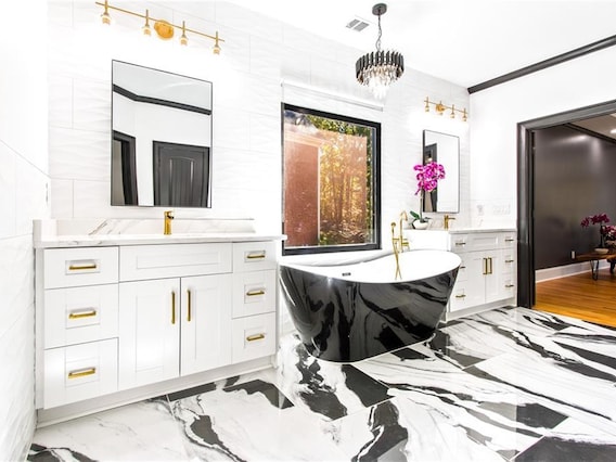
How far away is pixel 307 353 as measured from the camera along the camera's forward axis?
230 centimetres

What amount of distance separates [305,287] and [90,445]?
1206mm

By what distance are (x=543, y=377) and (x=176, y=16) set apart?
3296 mm

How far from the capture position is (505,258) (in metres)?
3.50

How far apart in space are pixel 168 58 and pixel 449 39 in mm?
2390

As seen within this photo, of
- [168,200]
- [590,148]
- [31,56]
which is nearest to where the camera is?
[31,56]

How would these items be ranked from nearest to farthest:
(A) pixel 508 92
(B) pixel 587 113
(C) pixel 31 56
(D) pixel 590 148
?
(C) pixel 31 56 → (B) pixel 587 113 → (A) pixel 508 92 → (D) pixel 590 148

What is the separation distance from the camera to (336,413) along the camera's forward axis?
1.60m

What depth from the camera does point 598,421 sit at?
1529 millimetres

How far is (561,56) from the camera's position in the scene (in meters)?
3.24

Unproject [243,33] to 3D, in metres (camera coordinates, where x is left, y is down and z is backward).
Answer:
(0.49, -1.51, -2.54)

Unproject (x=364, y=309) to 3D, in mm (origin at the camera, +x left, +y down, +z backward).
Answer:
(-337, 465, -1966)

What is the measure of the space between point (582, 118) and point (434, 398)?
3.13 metres

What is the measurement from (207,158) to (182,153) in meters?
0.17

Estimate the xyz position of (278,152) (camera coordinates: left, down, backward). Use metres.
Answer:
(0.24, -0.64, -2.70)

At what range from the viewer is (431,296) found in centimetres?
229

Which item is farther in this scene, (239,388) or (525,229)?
(525,229)

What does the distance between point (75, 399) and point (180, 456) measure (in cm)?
60

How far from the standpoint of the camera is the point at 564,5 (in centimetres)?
252

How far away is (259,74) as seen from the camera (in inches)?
103

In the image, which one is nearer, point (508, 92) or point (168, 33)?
point (168, 33)

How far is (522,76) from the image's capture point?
11.7 ft

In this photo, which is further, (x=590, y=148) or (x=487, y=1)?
(x=590, y=148)
